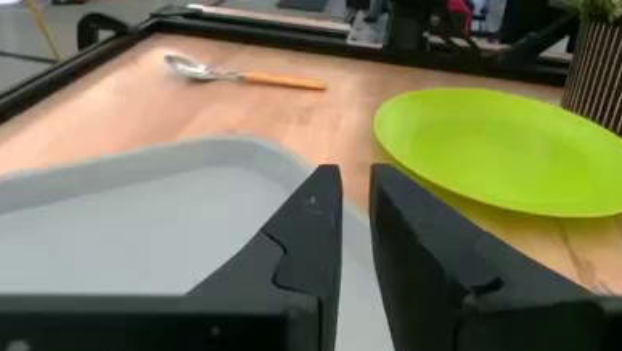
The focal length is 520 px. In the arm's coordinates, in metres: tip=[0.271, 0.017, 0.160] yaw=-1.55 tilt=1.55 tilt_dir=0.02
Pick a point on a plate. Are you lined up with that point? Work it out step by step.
Plate: at (495, 145)
Where the gripper would land, going straight down: below the picture
Error right in the picture ~ 0.187 m
Error up in the picture ~ 0.373 m
Picture right, in the arm's axes = (cos(yaw), sin(yaw)) = (cos(-1.55), sin(-1.55)) = (0.021, -1.000)
Picture up, in the arm's axes = (-sin(yaw), cos(yaw)) = (1.000, 0.021)
Move = error right * picture right + error up * picture up = 0.187 * (0.021, -1.000) + 0.373 * (1.000, 0.021) = (0.377, -0.179) m
New position = tip + move = (0.271, 0.017) + (0.377, -0.179) = (0.648, -0.162) m
Length of the move = sqrt(0.377**2 + (-0.179)**2) = 0.417 m
Lined up (within 0.02 m)? 0.417 >= 0.02, so no
